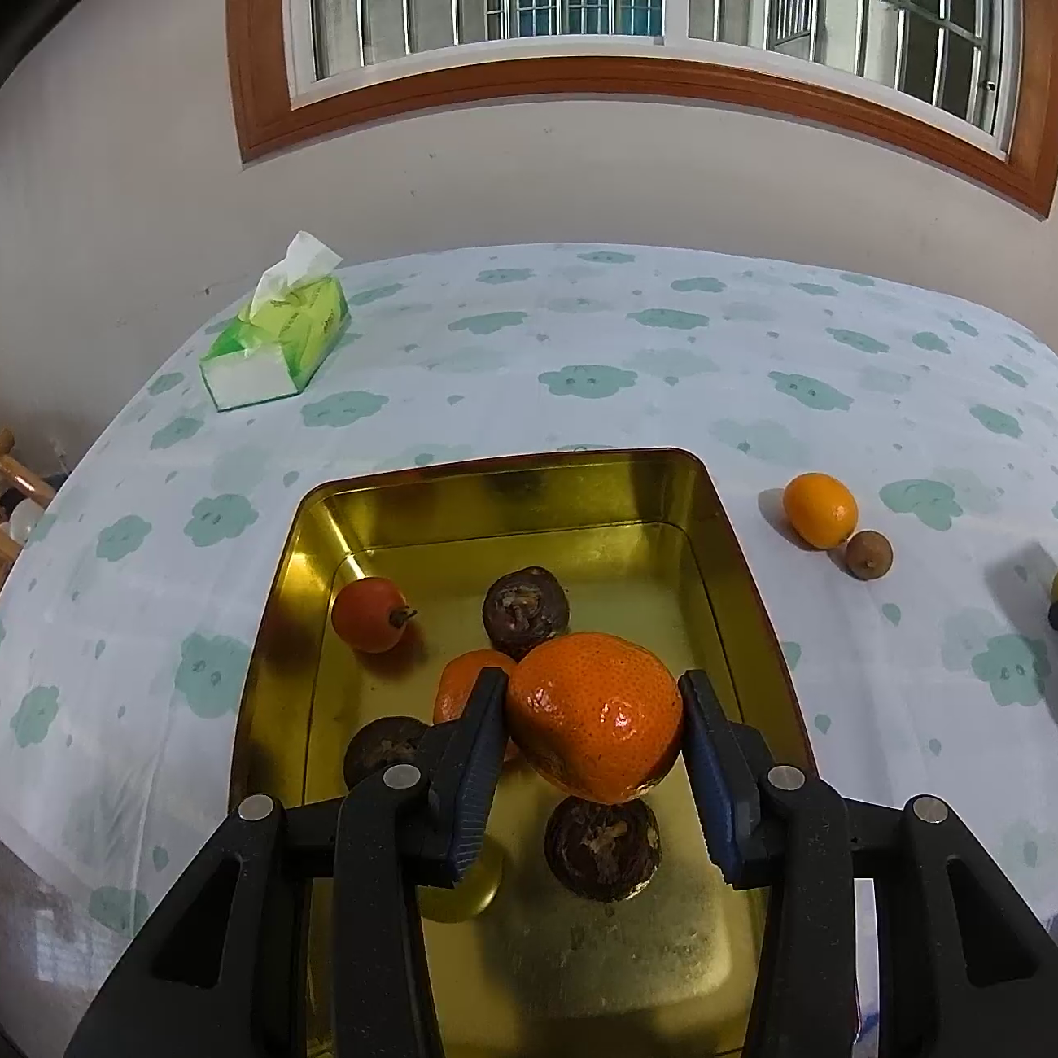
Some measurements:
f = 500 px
After the red tomato near column 369, row 615 and the large orange mandarin near column 595, row 717 trade places, the large orange mandarin near column 595, row 717 ends up on which side of where it started in the image, left or right?

Left.

Which way should the wrist camera pan, left or right, to push the green tissue box near column 280, row 343 out of the image soonest?

Right.

Suppose the large orange mandarin near column 595, row 717 gets packed so it sits right over the red tomato near column 369, row 615. In the photo, does the large orange mandarin near column 595, row 717 move left or right?

Left.

If the green tissue box near column 280, row 343 gets towed away from the middle of the image, which side goes first, right or left?

Left.

For an observer way out past the large orange mandarin near column 595, row 717 and the red tomato near column 369, row 615, facing the camera, which would be the background object, the red tomato near column 369, row 615 or the large orange mandarin near column 595, row 717?

The large orange mandarin.

